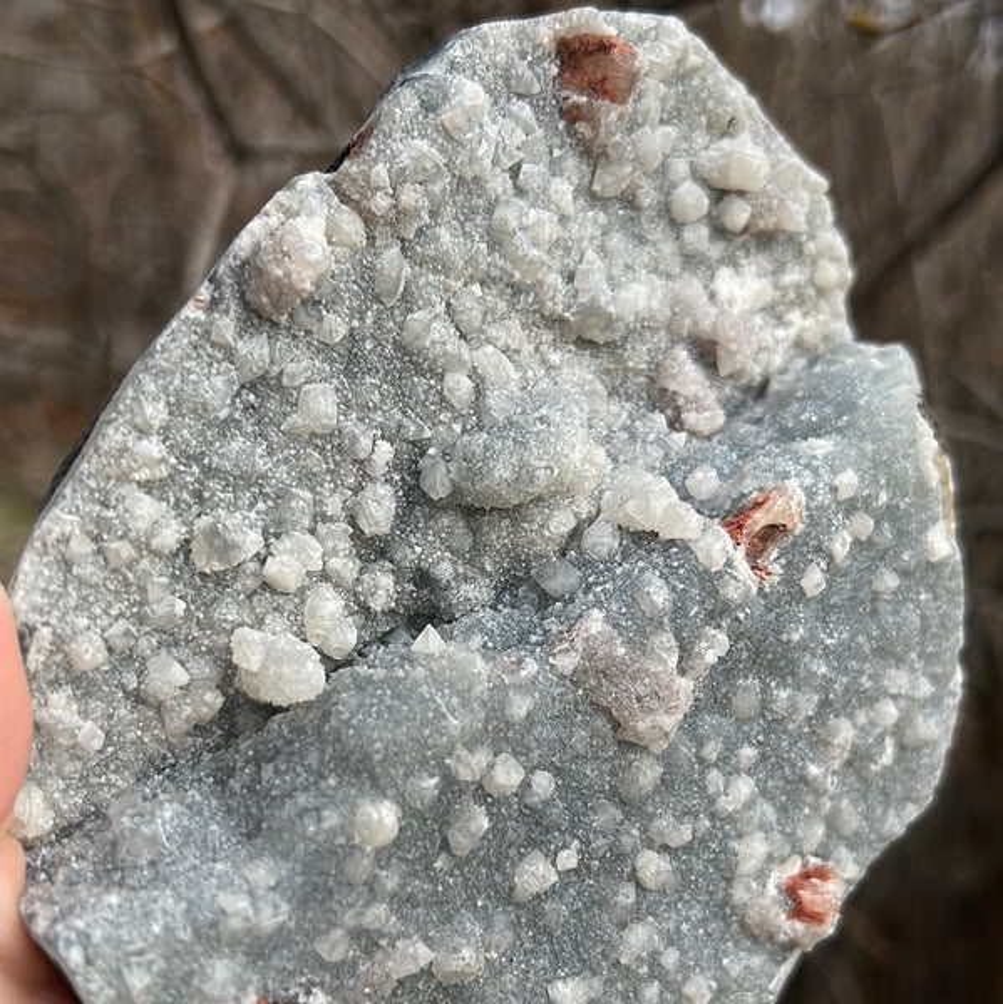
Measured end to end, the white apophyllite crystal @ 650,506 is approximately 1.2cm.
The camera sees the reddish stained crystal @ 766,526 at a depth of 21.0cm.
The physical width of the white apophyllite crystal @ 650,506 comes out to 0.7cm.
